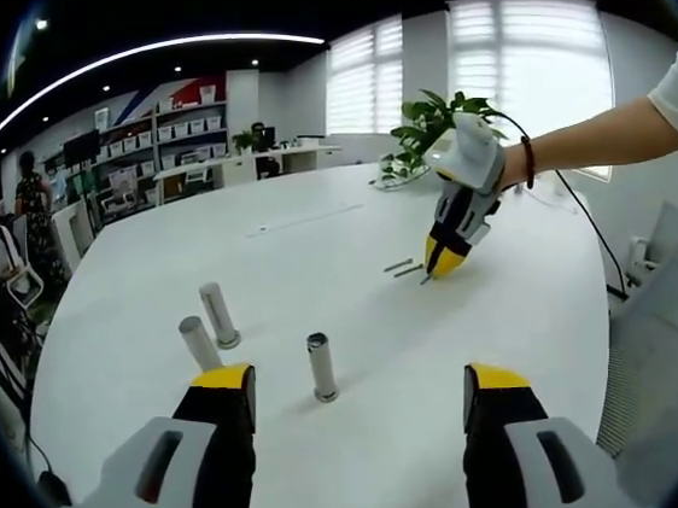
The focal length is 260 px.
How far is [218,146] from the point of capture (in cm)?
442.2

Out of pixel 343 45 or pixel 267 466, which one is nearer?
pixel 267 466

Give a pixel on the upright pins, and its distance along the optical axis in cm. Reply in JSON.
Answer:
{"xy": [322, 368], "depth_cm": 16.0}

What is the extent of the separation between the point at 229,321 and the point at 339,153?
3.446 m

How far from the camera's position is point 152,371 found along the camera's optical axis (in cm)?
18.2

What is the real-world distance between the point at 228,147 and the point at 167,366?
5.349 meters

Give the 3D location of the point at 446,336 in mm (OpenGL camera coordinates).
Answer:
(106, -82, -227)

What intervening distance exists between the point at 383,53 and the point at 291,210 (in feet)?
11.237

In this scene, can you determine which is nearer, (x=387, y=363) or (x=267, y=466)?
(x=267, y=466)

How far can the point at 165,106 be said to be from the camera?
3512mm

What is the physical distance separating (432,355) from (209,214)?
0.652 m

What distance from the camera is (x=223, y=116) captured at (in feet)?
13.988

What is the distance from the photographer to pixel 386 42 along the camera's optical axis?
2.535 meters

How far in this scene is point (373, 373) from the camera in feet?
0.642

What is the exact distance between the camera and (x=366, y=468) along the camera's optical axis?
0.121 meters

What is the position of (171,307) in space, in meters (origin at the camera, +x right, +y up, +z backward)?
(-0.220, -0.068, -0.276)

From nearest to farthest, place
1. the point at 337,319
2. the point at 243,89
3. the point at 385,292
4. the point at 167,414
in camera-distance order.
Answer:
the point at 167,414 < the point at 337,319 < the point at 385,292 < the point at 243,89

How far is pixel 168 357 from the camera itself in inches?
7.91
